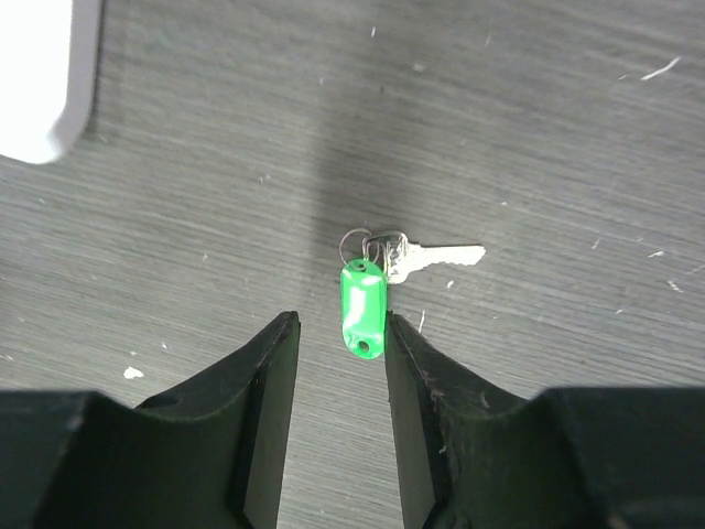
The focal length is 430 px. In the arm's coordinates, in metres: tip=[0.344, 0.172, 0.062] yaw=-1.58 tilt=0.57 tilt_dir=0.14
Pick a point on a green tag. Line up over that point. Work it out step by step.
Green tag: at (364, 280)
Spot straight below the gripper: (350, 281)
Offset right in the picture ≈ 0.006 m
Offset up in the picture ≈ 0.001 m
Picture right, in the arm's axes = (cos(yaw), sin(yaw)) = (cos(-1.58), sin(-1.58)) = (-0.009, -1.000)
Picture up, in the arm's axes = (-sin(yaw), cos(yaw)) = (1.000, -0.009)
Move = offset right × picture right + offset up × picture up = 0.006 × (-0.009, -1.000) + 0.001 × (1.000, -0.009) = (0.001, -0.006) m
Target = tip + move = (0.344, 0.172) + (0.001, -0.006) = (0.345, 0.166) m
Length of the move = √(0.001² + (-0.006)²) = 0.006 m
Already lined up (within 0.02 m)? 0.006 < 0.02, so yes
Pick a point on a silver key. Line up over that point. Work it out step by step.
Silver key: at (404, 258)
Spot straight below the gripper: (350, 281)
Offset right in the picture ≈ 0.023 m
Offset up in the picture ≈ 0.009 m
Picture right, in the arm's axes = (cos(yaw), sin(yaw)) = (cos(-1.58), sin(-1.58)) = (-0.009, -1.000)
Picture up, in the arm's axes = (-sin(yaw), cos(yaw)) = (1.000, -0.009)
Move = offset right × picture right + offset up × picture up = 0.023 × (-0.009, -1.000) + 0.009 × (1.000, -0.009) = (0.009, -0.023) m
Target = tip + move = (0.344, 0.172) + (0.009, -0.023) = (0.353, 0.149) m
Length of the move = √(0.009² + (-0.023)²) = 0.025 m
Already lined up (within 0.02 m)? 0.025 ≥ 0.02, so no
